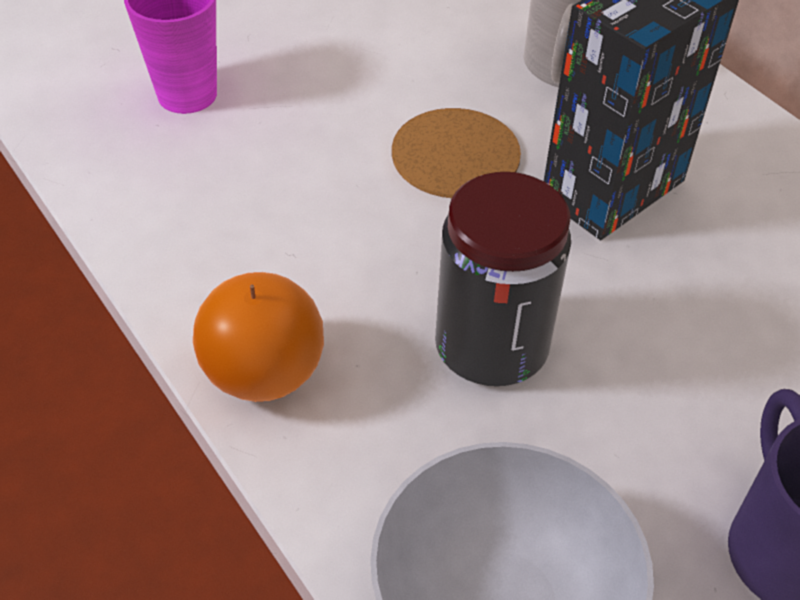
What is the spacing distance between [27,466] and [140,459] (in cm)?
15.7

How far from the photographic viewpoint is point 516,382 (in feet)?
2.188

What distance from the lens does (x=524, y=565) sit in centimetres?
59.0

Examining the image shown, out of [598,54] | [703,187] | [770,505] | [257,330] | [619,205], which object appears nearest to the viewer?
[770,505]

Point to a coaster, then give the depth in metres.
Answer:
[452, 149], 0.812 metres

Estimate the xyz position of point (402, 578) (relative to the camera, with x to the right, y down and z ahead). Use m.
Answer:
(0.001, 0.149, 0.567)

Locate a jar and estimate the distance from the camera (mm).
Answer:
[501, 277], 591 mm

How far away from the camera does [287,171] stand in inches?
31.45

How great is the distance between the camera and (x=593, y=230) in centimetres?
75.6

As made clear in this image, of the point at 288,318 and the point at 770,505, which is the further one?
the point at 288,318

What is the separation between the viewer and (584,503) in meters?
0.584

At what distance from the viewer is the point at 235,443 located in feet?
2.110

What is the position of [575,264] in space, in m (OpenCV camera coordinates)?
(0.123, -0.025, 0.742)

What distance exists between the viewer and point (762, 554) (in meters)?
0.562

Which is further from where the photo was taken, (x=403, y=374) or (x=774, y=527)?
(x=403, y=374)

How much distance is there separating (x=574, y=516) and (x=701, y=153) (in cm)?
35.5

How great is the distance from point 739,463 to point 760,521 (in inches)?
3.48

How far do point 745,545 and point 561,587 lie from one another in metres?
0.102

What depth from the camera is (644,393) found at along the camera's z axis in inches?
26.45
